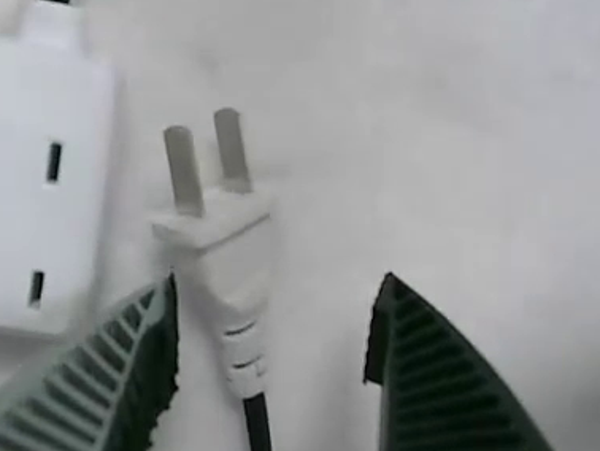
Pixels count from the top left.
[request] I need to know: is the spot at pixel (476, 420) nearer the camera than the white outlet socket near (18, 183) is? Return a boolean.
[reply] True
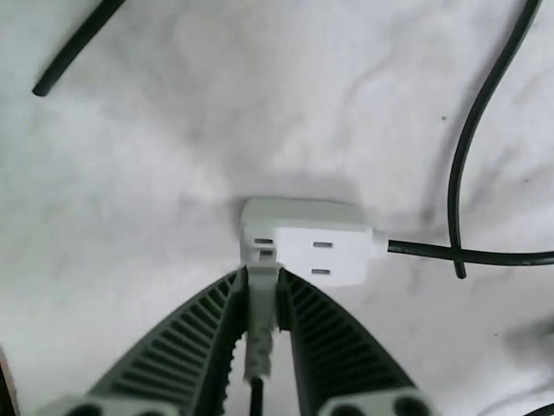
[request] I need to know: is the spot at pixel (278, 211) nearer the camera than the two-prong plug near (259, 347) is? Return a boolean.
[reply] False
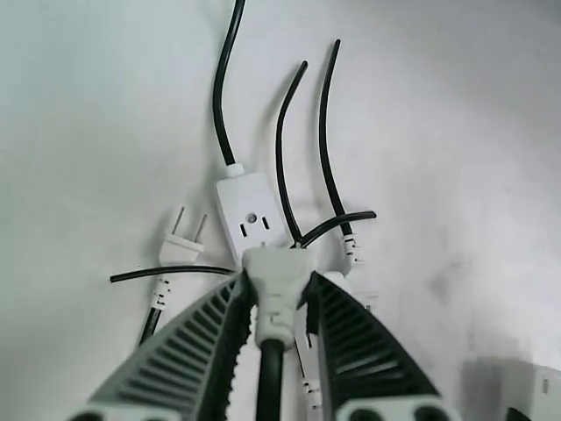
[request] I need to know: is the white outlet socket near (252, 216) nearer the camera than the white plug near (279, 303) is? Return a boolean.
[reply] False
